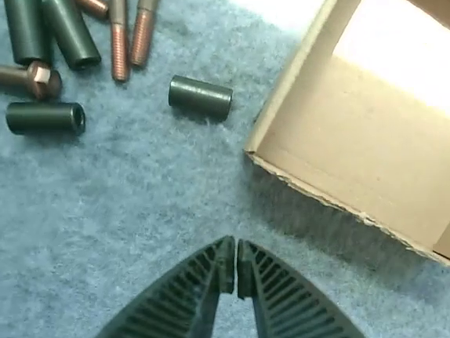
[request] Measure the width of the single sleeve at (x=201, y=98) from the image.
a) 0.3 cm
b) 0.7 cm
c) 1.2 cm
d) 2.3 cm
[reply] d) 2.3 cm
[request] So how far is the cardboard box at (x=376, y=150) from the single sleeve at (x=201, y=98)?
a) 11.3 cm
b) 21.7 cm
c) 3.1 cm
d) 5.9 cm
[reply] a) 11.3 cm
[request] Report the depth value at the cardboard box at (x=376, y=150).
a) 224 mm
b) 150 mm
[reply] a) 224 mm
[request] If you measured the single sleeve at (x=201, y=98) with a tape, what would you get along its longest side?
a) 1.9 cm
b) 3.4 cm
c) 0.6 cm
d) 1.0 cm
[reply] b) 3.4 cm
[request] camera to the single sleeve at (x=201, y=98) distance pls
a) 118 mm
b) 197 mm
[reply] b) 197 mm
